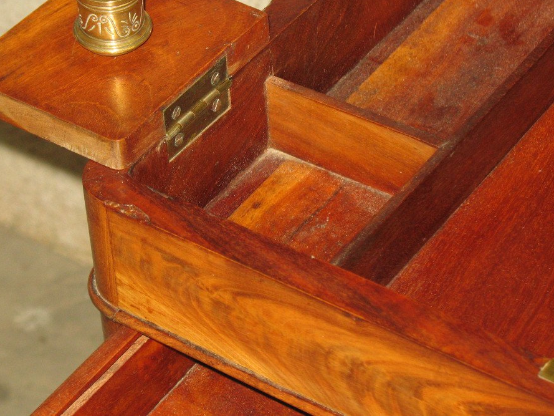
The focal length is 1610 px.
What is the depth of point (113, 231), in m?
0.54
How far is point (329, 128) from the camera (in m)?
0.61
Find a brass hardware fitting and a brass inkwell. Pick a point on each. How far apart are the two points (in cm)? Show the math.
Brass hardware fitting: at (197, 108), depth ≈ 57.1 cm
Brass inkwell: at (110, 4), depth ≈ 54.8 cm
Gap in the image plane ≈ 4.6 cm
Depth gap = 57.1 - 54.8 = 2.3 cm
Total distance = sqrt(gap in the image plane^2 + depth gap^2) = sqrt(4.6^2 + 2.3^2) = 5.1 cm
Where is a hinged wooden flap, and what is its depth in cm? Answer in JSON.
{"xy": [109, 84], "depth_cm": 55.6}
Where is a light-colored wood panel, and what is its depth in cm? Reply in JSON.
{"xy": [341, 138], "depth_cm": 60.7}
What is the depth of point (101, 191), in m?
0.54
